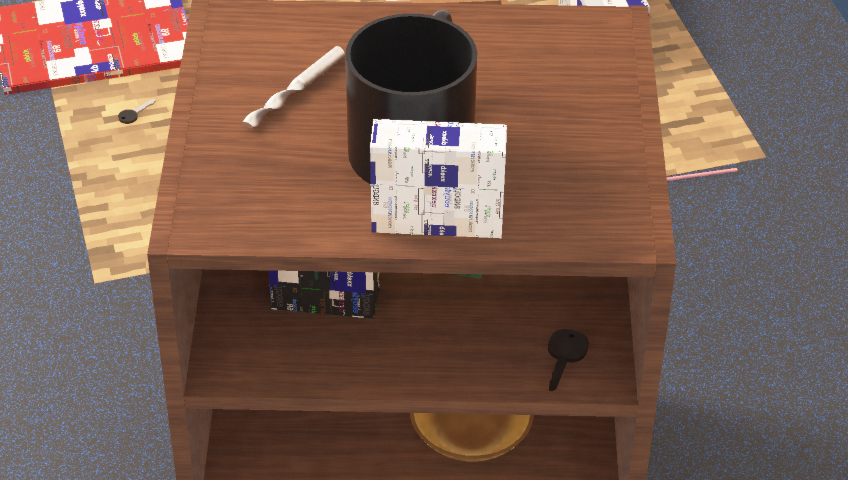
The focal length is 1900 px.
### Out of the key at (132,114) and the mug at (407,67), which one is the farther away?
key

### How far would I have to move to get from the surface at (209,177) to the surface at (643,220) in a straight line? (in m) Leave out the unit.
0.28

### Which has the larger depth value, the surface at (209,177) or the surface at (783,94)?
surface at (783,94)

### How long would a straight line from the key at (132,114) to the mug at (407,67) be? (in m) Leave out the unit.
0.71

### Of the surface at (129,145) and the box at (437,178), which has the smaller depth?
box at (437,178)

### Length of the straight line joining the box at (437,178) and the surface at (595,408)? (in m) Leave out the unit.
0.22

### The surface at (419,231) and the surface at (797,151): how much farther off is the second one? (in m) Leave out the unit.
0.69

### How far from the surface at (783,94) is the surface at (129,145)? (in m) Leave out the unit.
0.67

